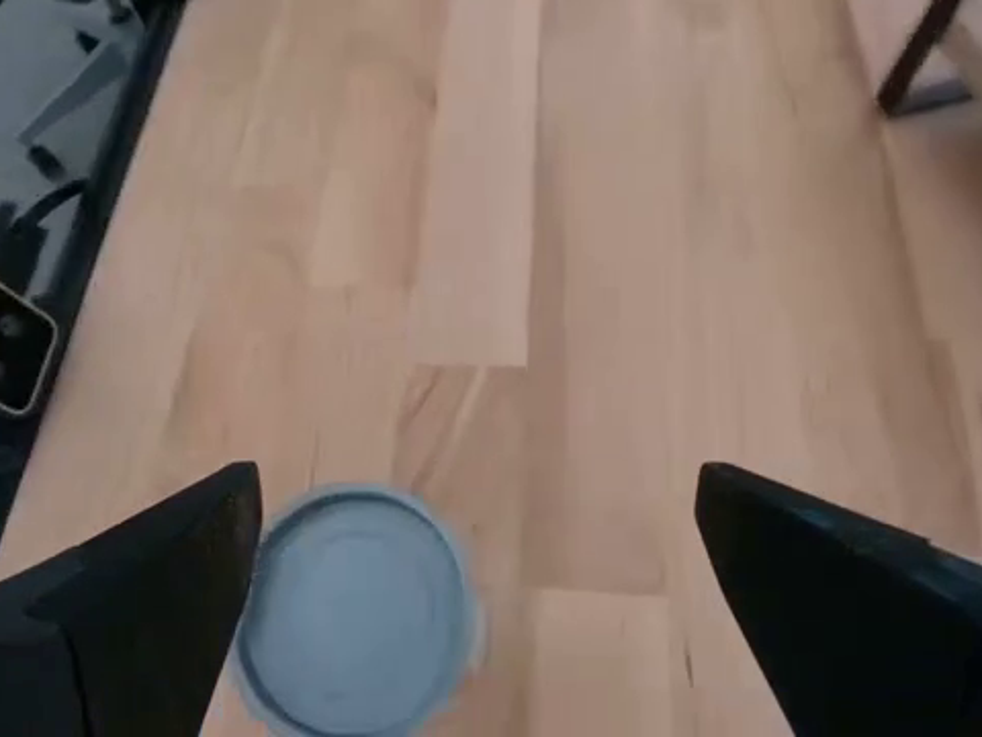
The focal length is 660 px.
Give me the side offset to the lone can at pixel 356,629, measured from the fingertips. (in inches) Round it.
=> Close to 1 inch left.
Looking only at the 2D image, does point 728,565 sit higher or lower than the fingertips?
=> Point 728,565 is lower in the 2D image.
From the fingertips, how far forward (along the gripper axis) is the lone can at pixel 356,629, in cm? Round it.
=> Roughly 3 centimetres.
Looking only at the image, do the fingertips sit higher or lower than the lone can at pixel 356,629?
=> The fingertips are higher in the image.
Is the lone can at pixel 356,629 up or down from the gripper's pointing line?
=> It's down.
